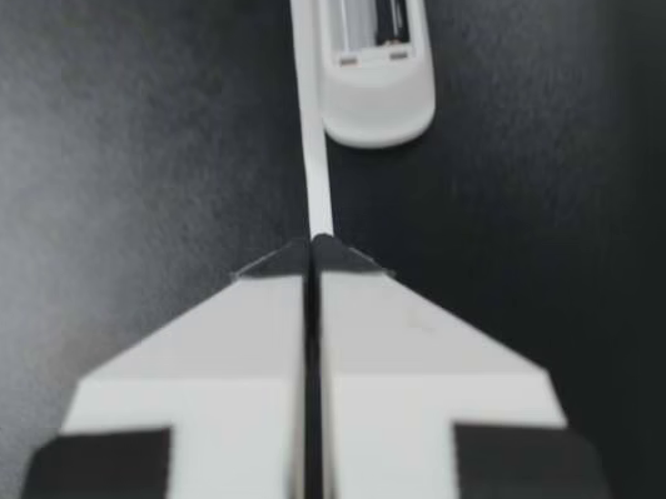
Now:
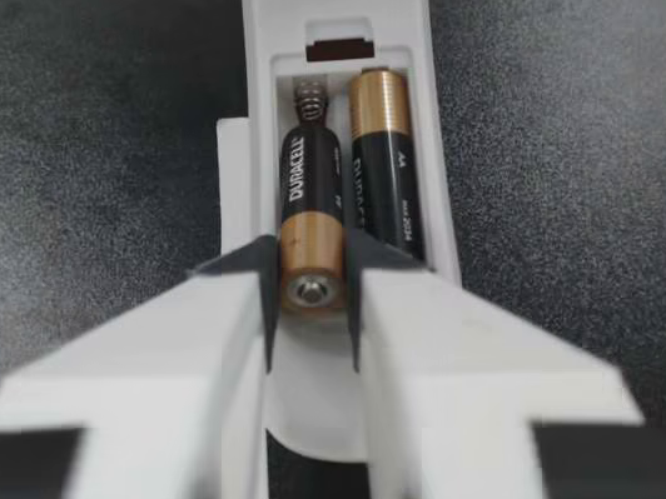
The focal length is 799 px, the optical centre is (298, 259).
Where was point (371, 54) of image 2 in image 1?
out of view
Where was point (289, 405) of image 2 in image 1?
[338, 111]
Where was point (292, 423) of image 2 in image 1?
[340, 121]
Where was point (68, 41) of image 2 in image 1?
out of view
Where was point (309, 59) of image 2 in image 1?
out of view
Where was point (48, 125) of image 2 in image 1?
out of view
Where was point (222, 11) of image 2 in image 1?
out of view
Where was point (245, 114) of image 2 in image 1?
out of view
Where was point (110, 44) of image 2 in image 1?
out of view
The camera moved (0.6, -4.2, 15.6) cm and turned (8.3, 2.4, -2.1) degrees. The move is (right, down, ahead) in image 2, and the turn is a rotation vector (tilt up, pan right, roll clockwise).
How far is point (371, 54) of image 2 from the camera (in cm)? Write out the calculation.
In image 1: out of view, so can't triangulate
Depth: about 18.3 cm
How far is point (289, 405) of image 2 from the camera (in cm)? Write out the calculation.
In image 1: (338, 111)
Lens distortion: small
Without the rotation = (338, 111) rotated by (-8.3, -2.4, 2.1) degrees = (307, 229)
Shift in y = 229 - 405 = -176 px
Pixels from centre = 229 - 259 = -30 px
Depth = (focal length * move down - pixels from centre * move ahead) / shift = (799 * (-4.2) - (-30) * 15.6) / (-176) = (-3355.8 - (-468)) / (-176) = -2887.8 / (-176) = 16.4 cm
